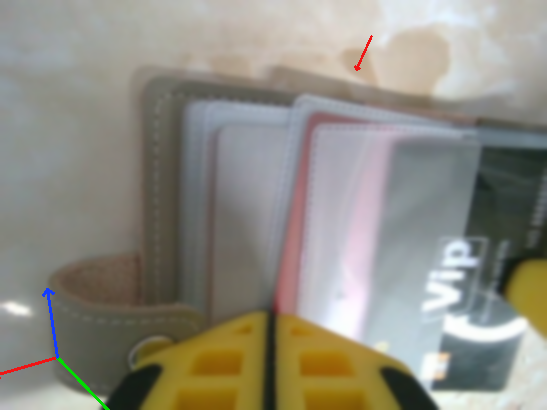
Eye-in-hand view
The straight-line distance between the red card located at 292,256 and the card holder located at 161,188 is 0.037 m.
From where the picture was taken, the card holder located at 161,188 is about 0.077 m away.
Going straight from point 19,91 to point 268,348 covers 0.073 m.
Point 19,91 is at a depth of 0.067 m.
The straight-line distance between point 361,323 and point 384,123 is 0.061 m.
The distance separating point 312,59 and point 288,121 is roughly 0.021 m.
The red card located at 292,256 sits 0.089 m from the camera.
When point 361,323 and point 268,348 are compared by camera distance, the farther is point 361,323.
